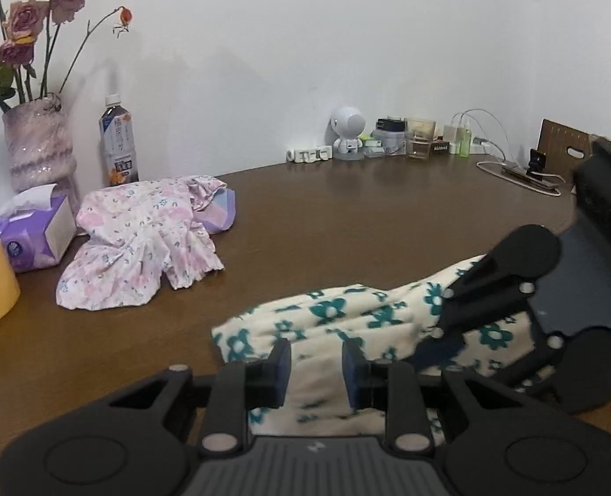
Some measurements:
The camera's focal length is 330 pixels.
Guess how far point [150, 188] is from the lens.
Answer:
442 mm
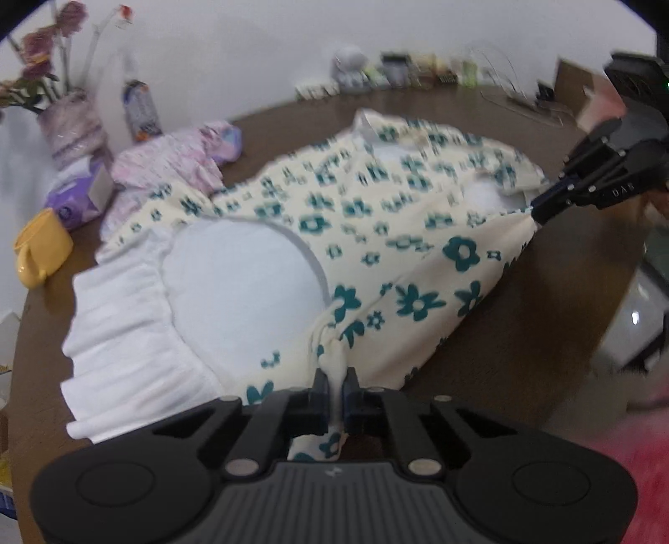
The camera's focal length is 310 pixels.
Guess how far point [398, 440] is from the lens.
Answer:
72 mm
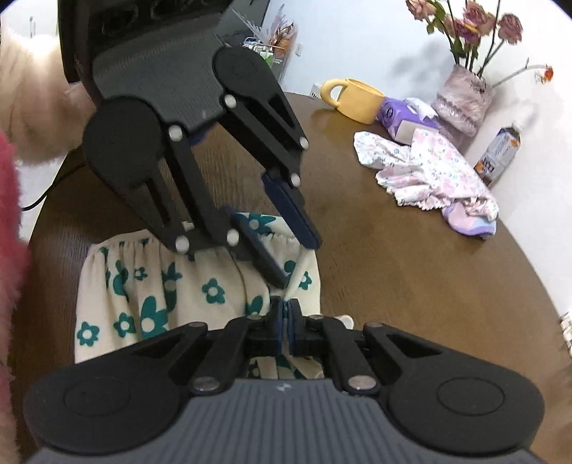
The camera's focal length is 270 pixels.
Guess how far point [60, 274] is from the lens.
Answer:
148 mm
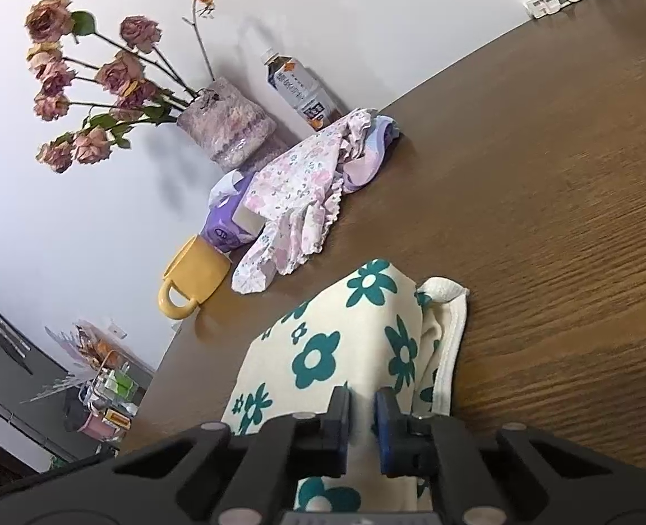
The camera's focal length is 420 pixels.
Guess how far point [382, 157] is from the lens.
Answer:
479 mm
